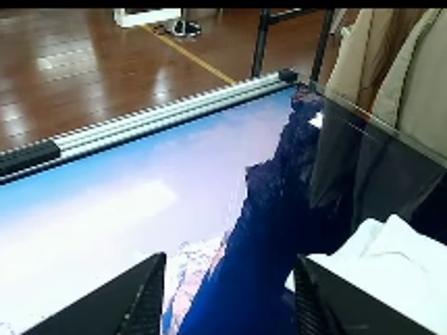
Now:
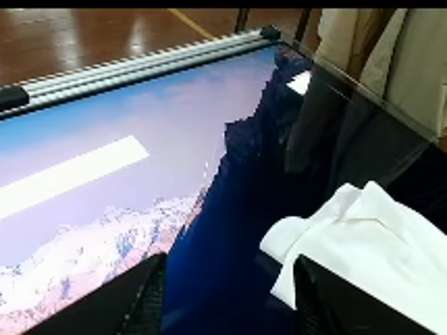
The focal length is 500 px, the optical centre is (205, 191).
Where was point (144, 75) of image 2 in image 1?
[165, 124]
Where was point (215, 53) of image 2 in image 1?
[232, 98]
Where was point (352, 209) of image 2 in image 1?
[375, 243]
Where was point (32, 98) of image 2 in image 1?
[63, 152]
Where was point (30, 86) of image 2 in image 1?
[61, 140]
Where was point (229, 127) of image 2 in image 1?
[250, 171]
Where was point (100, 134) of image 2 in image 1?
[126, 183]
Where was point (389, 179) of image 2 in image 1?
[410, 211]
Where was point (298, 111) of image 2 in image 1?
[317, 149]
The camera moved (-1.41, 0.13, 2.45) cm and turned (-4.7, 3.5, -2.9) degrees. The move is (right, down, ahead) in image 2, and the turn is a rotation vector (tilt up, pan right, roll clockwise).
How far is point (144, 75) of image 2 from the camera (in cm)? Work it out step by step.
Same point in image 1: (165, 124)
Lens distortion: small
Corrected for the turn = (165, 124) rotated by (4.7, -3.5, 2.9) degrees = (138, 78)
Disparity in x = 138 - 144 = -6 px, too small to triangulate
Depth ~ 109.4 cm
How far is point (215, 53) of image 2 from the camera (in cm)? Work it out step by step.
Same point in image 1: (232, 98)
Lens distortion: small
Corrected for the turn = (232, 98) rotated by (4.7, -3.5, 2.9) degrees = (207, 56)
Disparity in x = 207 - 215 = -8 px, too small to triangulate
Depth ~ 121.9 cm
